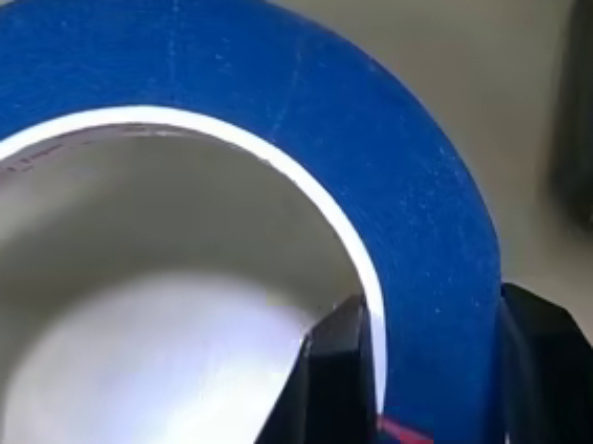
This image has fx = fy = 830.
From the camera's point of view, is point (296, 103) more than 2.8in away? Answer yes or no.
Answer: yes
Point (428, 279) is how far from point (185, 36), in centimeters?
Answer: about 5.5cm
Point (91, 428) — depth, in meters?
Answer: about 0.190m
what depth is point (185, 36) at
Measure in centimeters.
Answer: about 13.6cm
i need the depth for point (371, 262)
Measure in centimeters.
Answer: about 12.8cm
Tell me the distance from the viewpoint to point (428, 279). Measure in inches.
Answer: about 5.0in
